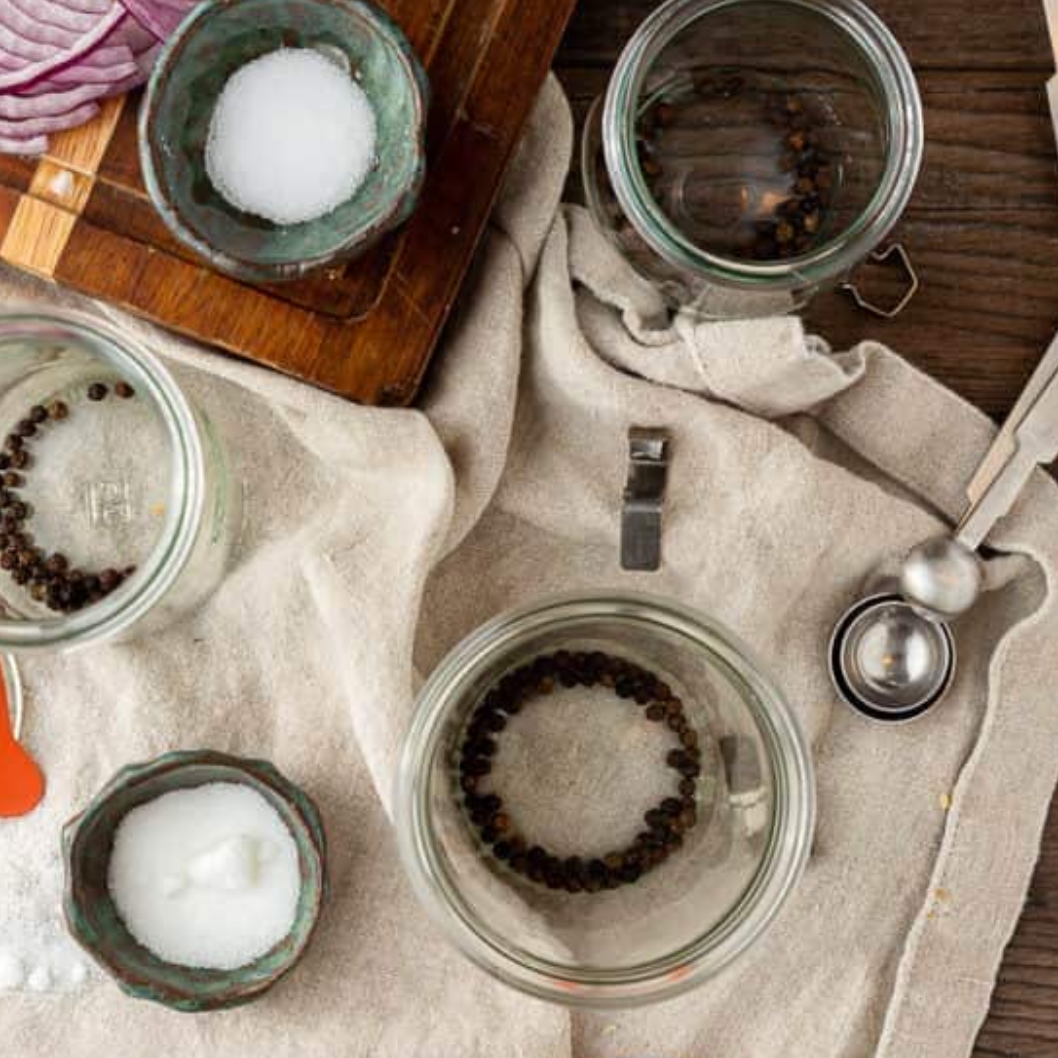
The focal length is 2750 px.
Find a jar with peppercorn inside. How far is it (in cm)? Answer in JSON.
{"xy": [758, 151], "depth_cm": 75.0}
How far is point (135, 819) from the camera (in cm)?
74.5
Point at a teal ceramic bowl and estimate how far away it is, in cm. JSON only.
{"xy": [203, 84], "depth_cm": 71.0}
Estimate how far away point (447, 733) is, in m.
0.735
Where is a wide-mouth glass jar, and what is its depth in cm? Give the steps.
Pixel: (603, 797)
Endpoints: (415, 714), (790, 885)
Apparent size = √((790 − 415)² + (885 − 714)²) = 412 px
Actual size ≈ 11.1 cm
Depth = focal length × actual size ÷ apparent size = 2750 × 11.1 ÷ 412 = 74.1 cm
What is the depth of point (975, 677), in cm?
76.2
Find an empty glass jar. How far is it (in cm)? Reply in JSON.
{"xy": [59, 470], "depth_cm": 75.3}
